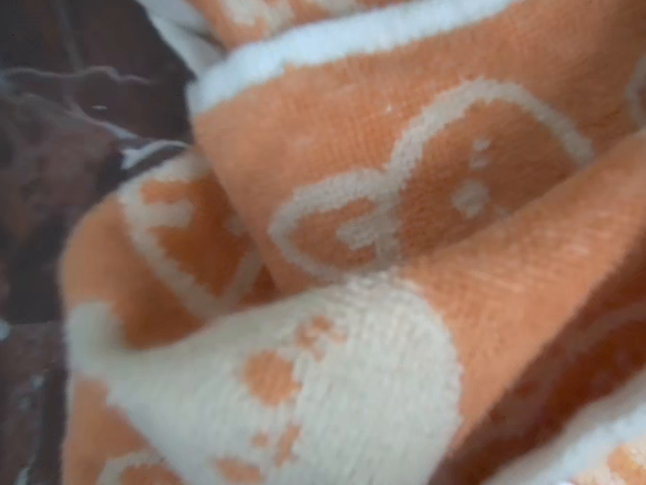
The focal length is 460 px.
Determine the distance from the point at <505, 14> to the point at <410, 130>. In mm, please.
29 millimetres
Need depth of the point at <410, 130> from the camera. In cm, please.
8.3 centimetres
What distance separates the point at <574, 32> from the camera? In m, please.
0.090 metres
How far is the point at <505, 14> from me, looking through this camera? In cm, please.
8.9 centimetres
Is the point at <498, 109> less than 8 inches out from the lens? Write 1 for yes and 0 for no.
1
